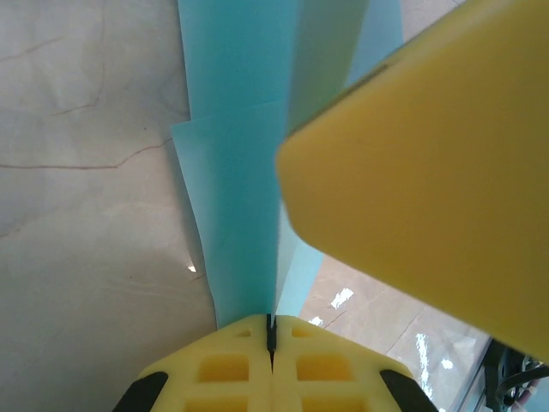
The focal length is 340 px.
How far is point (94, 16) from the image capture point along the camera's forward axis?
0.06 meters

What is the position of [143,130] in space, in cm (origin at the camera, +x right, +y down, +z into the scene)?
(-2.6, -1.6, 7.0)

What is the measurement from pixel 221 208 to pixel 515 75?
0.07 metres

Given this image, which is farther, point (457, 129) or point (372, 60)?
point (372, 60)

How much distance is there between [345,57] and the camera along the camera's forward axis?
0.12 meters

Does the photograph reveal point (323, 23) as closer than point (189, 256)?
No

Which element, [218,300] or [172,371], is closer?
[172,371]

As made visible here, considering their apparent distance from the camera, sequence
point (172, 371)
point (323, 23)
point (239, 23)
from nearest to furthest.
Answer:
point (172, 371), point (239, 23), point (323, 23)

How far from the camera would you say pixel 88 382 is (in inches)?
2.62

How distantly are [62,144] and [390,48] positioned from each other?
0.12 m

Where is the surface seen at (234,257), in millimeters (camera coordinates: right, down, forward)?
(-9, 13, 88)

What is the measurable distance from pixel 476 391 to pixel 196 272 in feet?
0.92

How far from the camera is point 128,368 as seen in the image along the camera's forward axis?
72mm

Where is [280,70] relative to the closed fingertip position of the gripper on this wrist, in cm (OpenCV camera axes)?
(0.2, -7.4, 0.2)

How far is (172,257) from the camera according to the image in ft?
0.25

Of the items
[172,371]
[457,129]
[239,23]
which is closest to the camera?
[457,129]

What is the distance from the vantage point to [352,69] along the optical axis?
11.8cm

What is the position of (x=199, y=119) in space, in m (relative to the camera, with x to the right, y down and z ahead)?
(-0.016, -0.020, 0.079)

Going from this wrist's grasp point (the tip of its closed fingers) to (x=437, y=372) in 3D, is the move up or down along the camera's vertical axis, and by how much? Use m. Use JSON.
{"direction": "down", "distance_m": 0.063}

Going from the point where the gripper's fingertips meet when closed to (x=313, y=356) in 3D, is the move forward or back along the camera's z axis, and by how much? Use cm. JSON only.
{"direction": "back", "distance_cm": 2.3}

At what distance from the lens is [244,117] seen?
8.8 cm

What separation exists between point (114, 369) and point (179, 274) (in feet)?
0.08

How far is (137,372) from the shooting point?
7.3cm

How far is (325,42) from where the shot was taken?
0.351 ft

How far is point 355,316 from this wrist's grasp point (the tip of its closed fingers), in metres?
0.05
